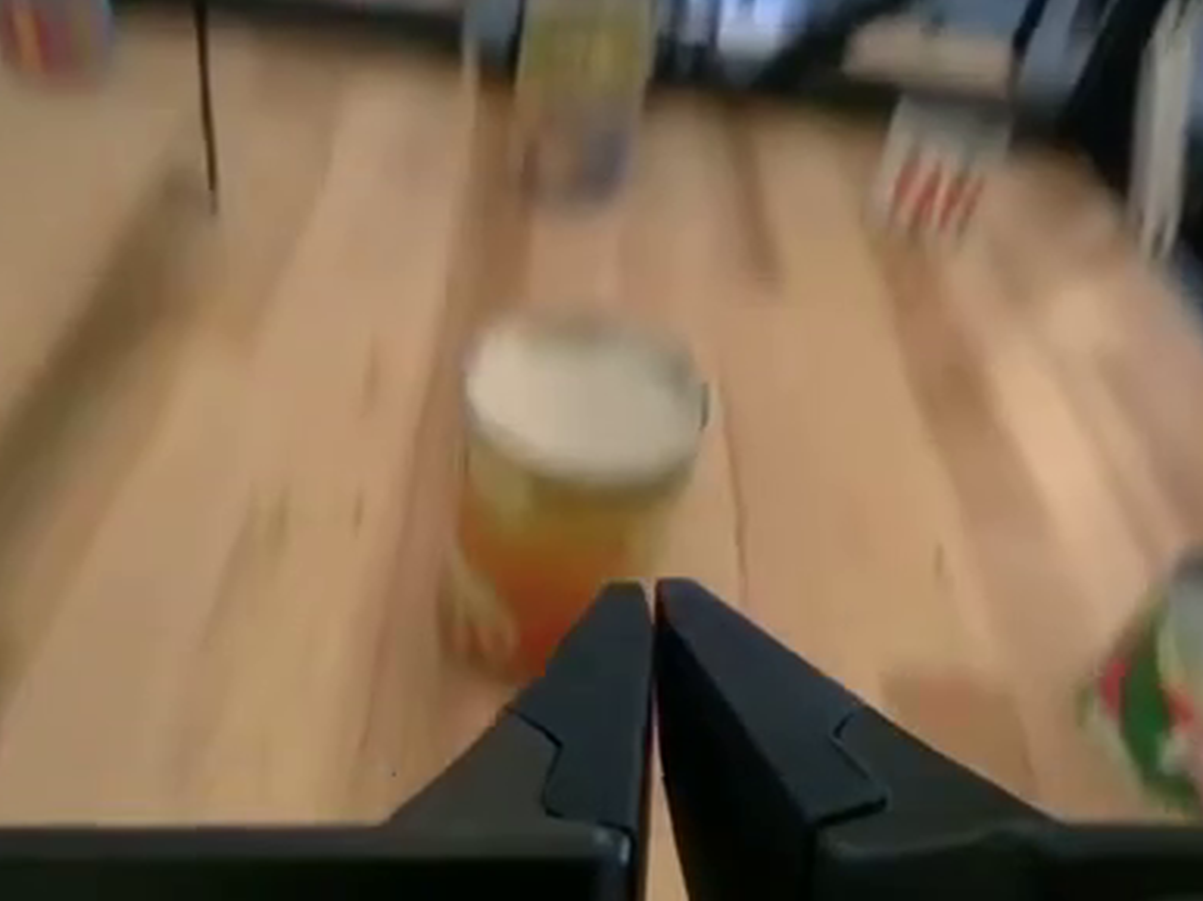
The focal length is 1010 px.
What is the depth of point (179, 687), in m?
0.290
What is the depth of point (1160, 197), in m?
0.600
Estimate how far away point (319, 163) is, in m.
0.519
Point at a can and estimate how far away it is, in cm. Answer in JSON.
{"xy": [584, 391], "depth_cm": 26.4}
